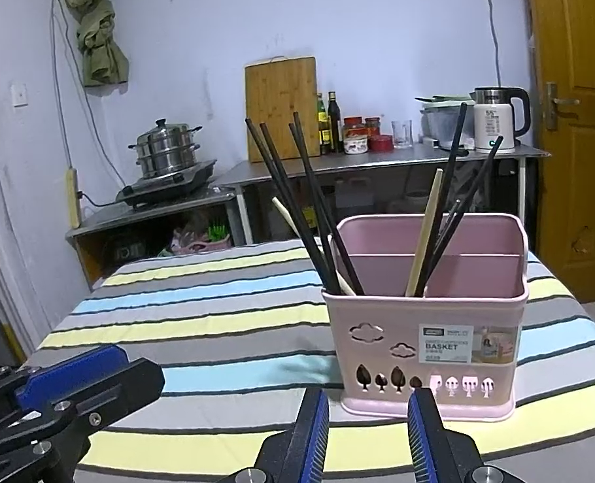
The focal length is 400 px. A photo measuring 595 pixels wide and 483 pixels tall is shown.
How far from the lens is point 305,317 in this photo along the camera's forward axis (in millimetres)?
469

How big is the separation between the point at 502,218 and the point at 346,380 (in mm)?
185

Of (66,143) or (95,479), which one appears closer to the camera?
(95,479)

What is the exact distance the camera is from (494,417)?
262mm

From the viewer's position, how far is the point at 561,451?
21.2cm

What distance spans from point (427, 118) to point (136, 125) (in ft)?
4.336

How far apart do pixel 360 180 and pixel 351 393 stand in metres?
1.424

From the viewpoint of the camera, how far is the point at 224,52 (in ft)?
5.418

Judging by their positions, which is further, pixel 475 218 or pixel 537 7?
pixel 537 7

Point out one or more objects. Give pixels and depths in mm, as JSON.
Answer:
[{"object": "striped worktop", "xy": [210, 319], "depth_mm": 510}]

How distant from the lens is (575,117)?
4.018ft

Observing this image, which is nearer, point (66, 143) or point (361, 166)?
point (361, 166)

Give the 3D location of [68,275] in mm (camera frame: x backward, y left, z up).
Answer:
(-1433, 931, -100)

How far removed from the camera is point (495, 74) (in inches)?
60.64

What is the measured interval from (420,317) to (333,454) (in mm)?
122

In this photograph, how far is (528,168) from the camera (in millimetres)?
1338

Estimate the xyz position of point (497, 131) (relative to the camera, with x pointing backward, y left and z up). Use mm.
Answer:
(-1208, -652, 393)

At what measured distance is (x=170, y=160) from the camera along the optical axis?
1505 mm
